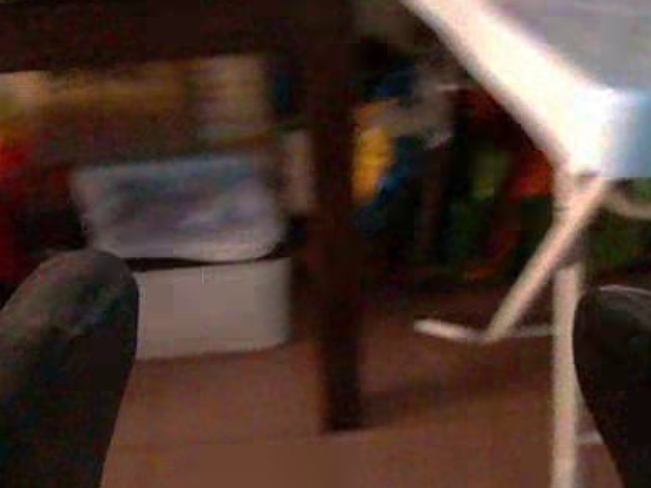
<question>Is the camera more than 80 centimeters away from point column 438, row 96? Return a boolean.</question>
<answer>True</answer>
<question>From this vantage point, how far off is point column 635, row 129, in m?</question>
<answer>0.296 meters</answer>
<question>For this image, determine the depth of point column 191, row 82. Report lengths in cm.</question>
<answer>121.9 centimeters</answer>
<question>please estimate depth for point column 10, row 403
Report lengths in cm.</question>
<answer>6.4 centimeters</answer>
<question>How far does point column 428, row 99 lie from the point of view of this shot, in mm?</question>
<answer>1068 millimeters</answer>
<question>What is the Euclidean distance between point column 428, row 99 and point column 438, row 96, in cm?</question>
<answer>1.7 centimeters</answer>
